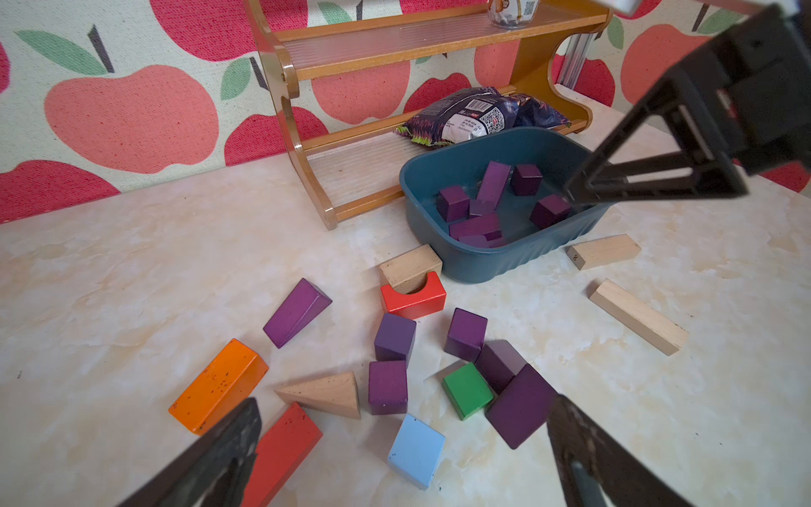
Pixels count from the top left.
> Would the shallow teal plastic storage bin at pixel <482, 263> be described as being to the right of the gripper?
yes
> Is the Euclidean distance from the gripper fingertips to the loose dark purple wooden bricks at pixel <395, 336> greater than 30 centimeters?
no
